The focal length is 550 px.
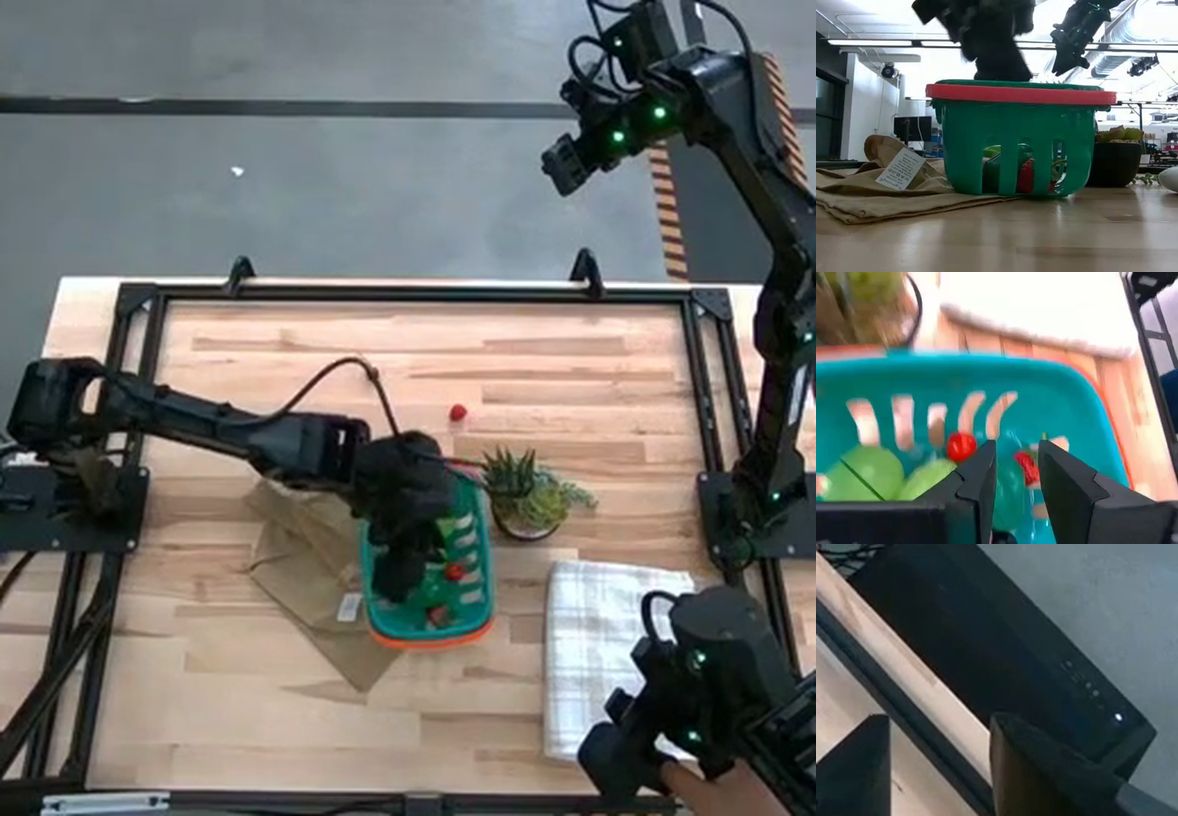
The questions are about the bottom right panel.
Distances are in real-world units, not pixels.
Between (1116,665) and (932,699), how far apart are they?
96.2cm

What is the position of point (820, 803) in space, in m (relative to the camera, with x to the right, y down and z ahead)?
(-0.022, 0.015, 0.067)

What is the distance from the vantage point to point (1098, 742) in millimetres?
767

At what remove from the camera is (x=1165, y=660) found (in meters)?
1.326

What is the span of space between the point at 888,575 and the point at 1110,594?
688mm

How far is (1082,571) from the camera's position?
1.381m

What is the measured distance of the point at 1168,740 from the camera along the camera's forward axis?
4.207ft

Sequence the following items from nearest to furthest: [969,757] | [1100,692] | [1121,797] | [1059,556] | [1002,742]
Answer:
1. [1121,797]
2. [1002,742]
3. [969,757]
4. [1100,692]
5. [1059,556]

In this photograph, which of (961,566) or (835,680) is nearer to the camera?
(835,680)

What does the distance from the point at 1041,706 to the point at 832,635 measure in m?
0.406

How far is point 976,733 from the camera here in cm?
41.1

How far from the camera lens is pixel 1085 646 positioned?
4.379 ft

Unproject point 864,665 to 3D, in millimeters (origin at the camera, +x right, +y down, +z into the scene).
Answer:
(-104, -11, 421)

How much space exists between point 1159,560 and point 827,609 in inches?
43.79

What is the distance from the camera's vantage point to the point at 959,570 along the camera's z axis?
82.7 centimetres

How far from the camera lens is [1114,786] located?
0.078m

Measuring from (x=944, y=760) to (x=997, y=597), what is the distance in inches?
17.77

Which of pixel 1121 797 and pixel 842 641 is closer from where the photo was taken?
pixel 1121 797

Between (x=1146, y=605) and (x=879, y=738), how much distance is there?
1.331m

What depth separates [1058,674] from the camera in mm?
789

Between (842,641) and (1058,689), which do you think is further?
(1058,689)

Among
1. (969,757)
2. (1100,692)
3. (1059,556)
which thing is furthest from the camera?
(1059,556)

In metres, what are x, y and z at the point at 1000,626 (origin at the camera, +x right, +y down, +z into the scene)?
(0.002, -0.078, 0.806)
